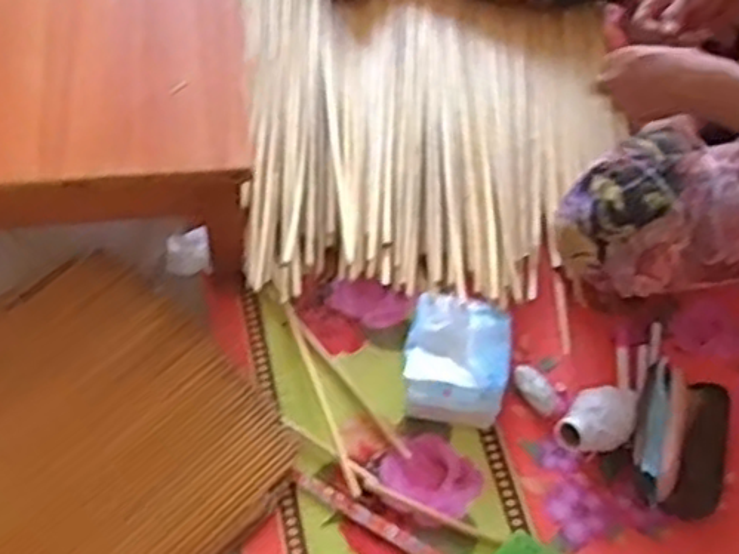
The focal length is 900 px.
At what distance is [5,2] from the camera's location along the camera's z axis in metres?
1.006

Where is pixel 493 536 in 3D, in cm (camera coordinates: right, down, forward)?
(12.5, 26.1, 90.9)

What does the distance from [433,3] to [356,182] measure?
453 millimetres

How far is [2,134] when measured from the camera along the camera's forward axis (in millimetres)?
907

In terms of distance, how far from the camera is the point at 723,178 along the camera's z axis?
3.480 feet

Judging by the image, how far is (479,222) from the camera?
114.2 cm

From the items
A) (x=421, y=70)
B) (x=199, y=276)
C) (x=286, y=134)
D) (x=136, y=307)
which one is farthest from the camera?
(x=421, y=70)

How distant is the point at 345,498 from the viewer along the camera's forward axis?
0.927 metres

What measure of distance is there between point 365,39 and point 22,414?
2.522 feet

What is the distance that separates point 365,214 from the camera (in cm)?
111.0

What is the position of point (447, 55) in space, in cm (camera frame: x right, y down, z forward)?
(11.9, -33.5, 136.8)

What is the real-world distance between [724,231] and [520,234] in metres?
0.237

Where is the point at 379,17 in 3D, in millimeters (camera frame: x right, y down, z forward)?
(16, -409, 1415)

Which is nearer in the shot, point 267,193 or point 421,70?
point 267,193

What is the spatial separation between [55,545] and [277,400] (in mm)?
272

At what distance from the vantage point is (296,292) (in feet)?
3.463

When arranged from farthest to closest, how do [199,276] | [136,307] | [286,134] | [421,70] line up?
[421,70] → [286,134] → [199,276] → [136,307]

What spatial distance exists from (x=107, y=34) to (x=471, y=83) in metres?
0.554

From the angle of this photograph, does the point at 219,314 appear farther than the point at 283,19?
No

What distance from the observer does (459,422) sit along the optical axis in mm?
993

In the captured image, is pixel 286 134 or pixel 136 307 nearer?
pixel 136 307

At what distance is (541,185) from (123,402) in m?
0.623

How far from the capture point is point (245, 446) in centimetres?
94.6
